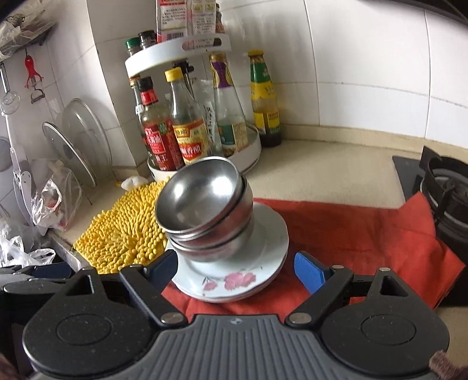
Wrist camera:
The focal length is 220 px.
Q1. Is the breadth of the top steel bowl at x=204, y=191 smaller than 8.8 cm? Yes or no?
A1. No.

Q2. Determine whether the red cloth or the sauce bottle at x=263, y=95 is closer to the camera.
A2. The red cloth.

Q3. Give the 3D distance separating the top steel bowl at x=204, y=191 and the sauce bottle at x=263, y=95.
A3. ~35.6 cm.

